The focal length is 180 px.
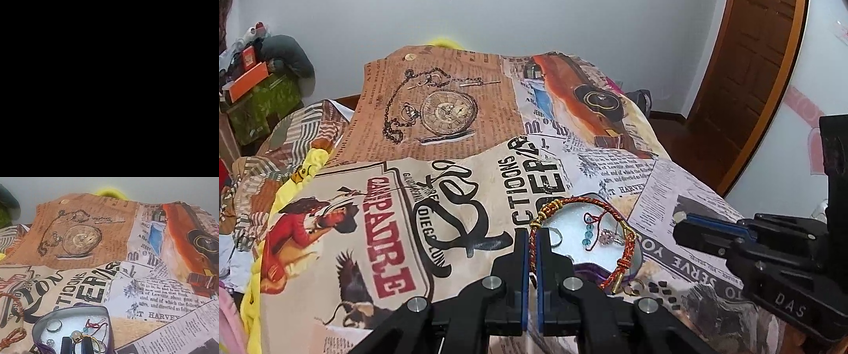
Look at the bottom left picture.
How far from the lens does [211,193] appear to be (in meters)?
1.16

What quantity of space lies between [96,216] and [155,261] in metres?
0.30

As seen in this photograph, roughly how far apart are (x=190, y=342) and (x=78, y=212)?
56.9cm

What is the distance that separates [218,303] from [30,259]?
0.52m

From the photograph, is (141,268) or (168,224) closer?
(141,268)

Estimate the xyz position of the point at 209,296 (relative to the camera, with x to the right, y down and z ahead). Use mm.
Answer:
(183, 45, 287)

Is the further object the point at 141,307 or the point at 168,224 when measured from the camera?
the point at 168,224

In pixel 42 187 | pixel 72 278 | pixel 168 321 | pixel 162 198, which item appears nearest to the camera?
pixel 168 321

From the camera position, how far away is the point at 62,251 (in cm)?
54.9

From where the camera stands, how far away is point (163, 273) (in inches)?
16.65

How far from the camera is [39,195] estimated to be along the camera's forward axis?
4.877 feet

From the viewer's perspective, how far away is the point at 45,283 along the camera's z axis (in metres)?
0.35

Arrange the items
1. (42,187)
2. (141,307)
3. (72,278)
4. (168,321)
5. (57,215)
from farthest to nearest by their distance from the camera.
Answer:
(42,187), (57,215), (72,278), (141,307), (168,321)

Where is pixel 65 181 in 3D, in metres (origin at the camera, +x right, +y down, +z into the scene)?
(-0.330, -0.719, 1.378)

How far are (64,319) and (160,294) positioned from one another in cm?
15.6

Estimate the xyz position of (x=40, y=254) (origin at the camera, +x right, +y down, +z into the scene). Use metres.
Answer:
(-0.218, -0.041, 0.548)

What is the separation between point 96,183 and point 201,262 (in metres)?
1.11

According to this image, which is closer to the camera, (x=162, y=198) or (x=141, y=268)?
(x=141, y=268)

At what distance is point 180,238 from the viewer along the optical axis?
0.59 metres

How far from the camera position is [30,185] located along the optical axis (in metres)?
1.43

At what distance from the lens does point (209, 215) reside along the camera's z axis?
0.65 m

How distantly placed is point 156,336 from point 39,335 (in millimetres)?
154

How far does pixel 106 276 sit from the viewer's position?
1.122 feet
